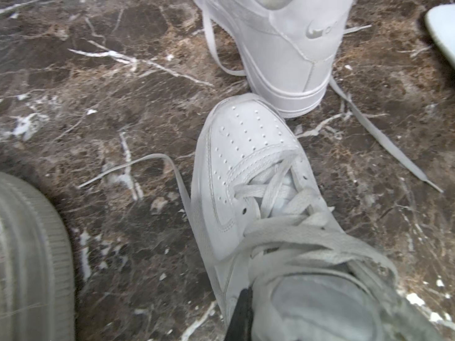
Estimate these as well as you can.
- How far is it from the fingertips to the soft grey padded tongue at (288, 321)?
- 3.7 centimetres.
